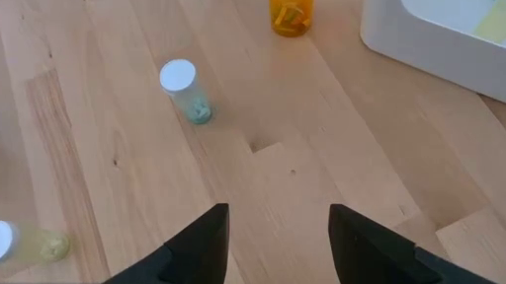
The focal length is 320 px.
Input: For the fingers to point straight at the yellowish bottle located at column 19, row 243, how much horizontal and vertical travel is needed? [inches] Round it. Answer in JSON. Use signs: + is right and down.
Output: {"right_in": -6, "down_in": 3}
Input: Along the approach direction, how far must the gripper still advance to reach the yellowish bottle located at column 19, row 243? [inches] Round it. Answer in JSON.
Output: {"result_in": 3}
